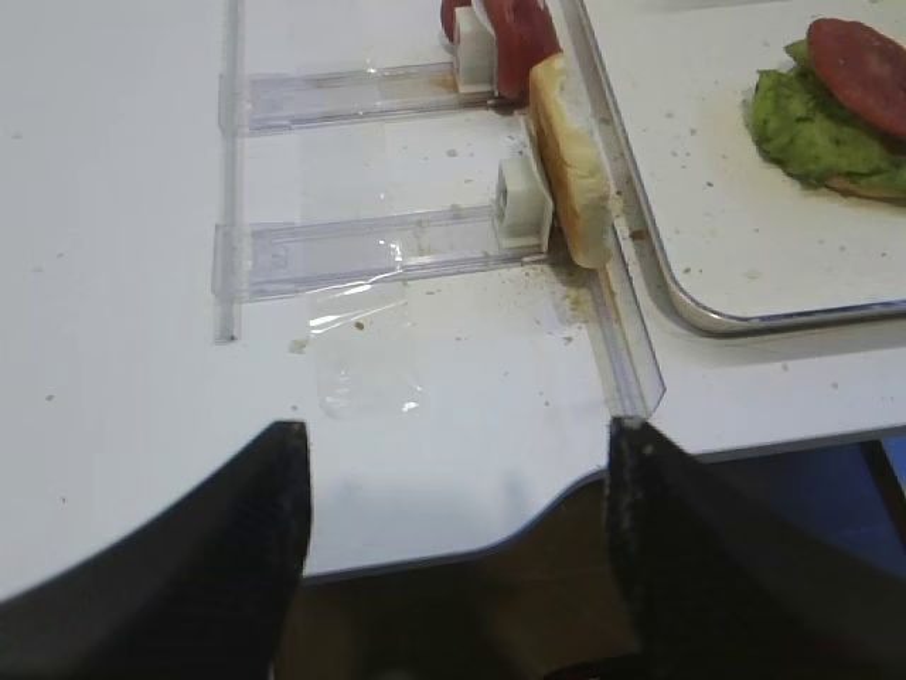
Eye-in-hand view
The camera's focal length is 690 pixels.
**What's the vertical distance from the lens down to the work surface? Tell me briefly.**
The camera is at 275 mm.

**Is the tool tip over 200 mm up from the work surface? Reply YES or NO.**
NO

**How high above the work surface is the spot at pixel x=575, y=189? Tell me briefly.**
Its height is 72 mm.

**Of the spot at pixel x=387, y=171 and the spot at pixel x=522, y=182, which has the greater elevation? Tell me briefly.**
The spot at pixel x=522, y=182 is higher.

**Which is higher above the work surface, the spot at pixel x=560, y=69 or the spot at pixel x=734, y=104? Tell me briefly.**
It's the spot at pixel x=560, y=69.

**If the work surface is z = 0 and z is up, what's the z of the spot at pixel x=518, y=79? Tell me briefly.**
Its height is 28 mm.

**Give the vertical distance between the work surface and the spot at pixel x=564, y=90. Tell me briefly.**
Its height is 87 mm.

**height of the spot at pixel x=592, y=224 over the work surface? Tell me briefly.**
Its height is 59 mm.

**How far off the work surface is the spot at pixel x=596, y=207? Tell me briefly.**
It's 69 mm up.

